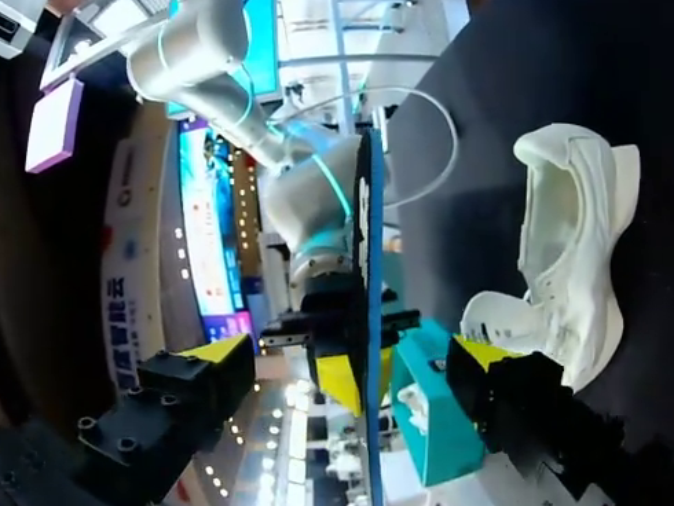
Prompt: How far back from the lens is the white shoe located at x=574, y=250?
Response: 0.17 meters.

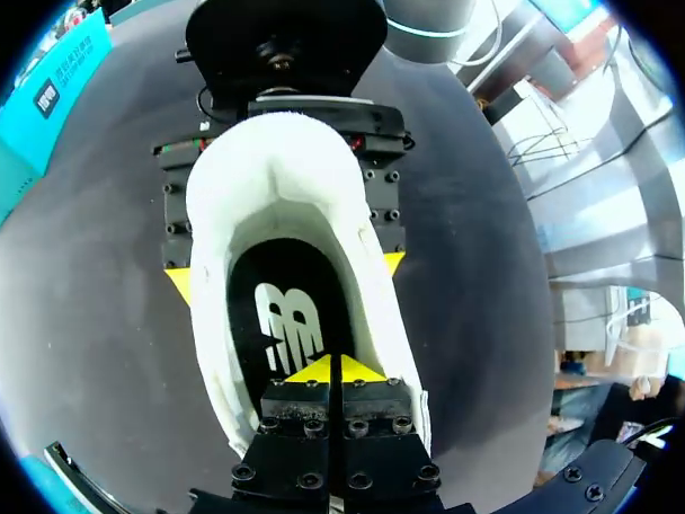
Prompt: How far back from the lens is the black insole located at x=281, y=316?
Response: 0.11 meters.

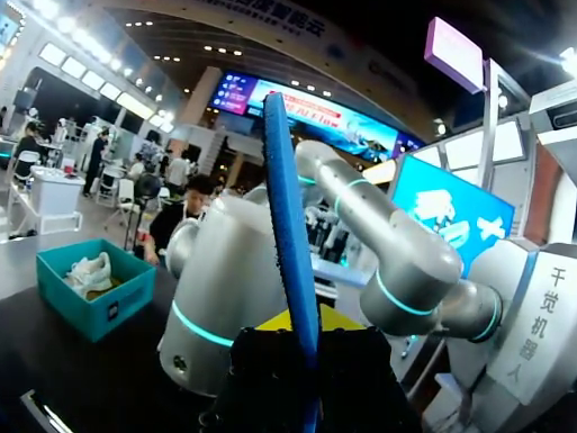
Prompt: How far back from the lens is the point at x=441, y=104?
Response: 4.68 meters.

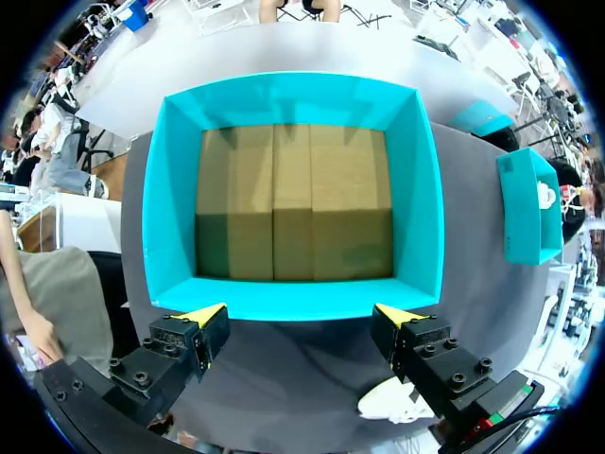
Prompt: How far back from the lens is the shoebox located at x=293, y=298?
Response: 0.25 meters.

